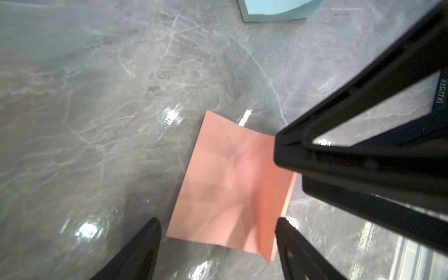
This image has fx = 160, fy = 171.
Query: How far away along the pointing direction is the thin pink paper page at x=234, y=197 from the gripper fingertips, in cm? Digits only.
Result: 2.0
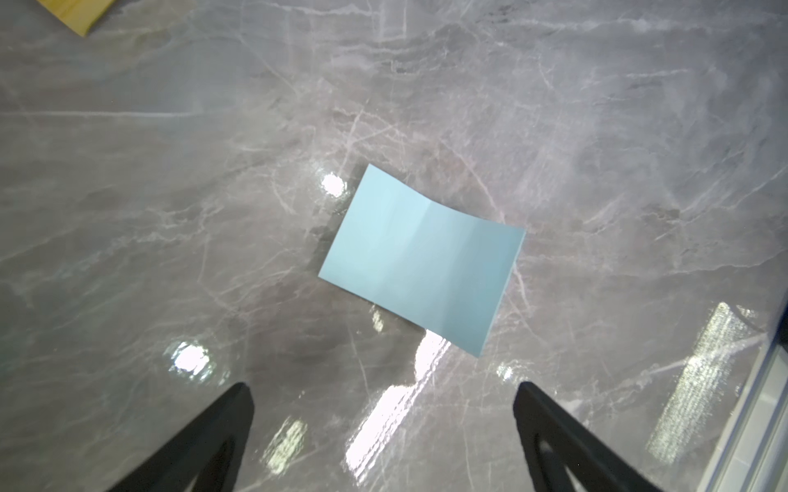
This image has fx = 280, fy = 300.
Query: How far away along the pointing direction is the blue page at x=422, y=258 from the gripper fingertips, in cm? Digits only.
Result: 4.9
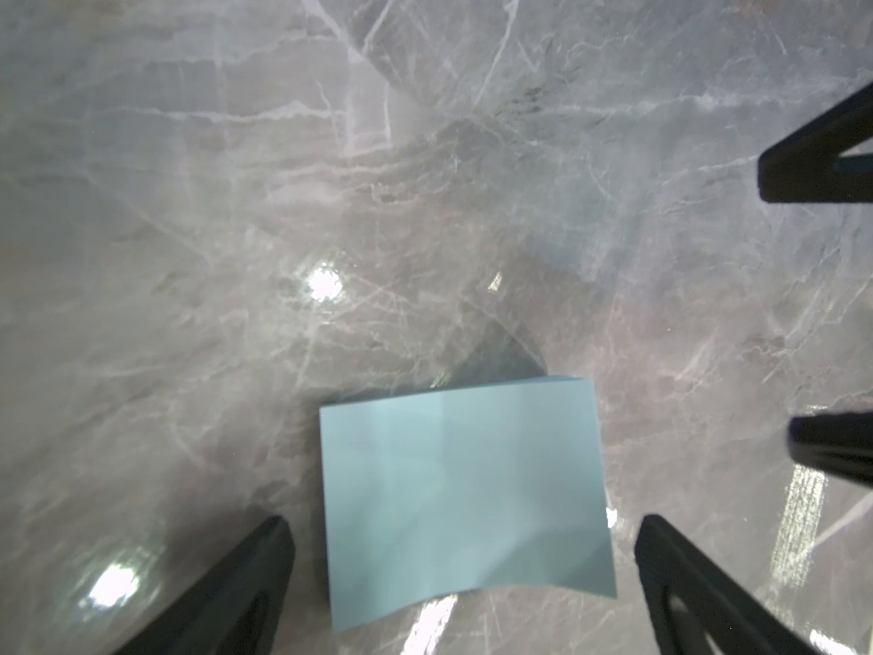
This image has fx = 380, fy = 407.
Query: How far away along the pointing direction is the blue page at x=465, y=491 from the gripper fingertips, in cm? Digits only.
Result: 1.3
